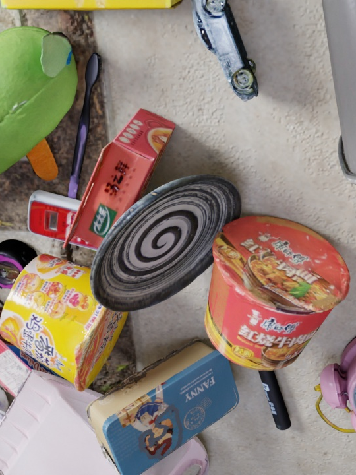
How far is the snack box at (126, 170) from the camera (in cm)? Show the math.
Edges: (151, 112), (85, 247)
Real size ≈ 14.7 cm
Size in pixels = √((151 - 85)² + (247 - 112)²) = 150 px
Focal length ≈ 600 px
Distance from the camera = focal length · real size / size in pixels = 600 · 14.7 / 150 = 58.8 cm
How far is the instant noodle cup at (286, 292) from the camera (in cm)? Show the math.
Edges: (272, 216), (272, 370)
Real size ≈ 15.8 cm
Size in pixels = 370 - 216 = 154 px
Distance from the camera = focal length · real size / size in pixels = 600 · 15.8 / 154 = 61.6 cm
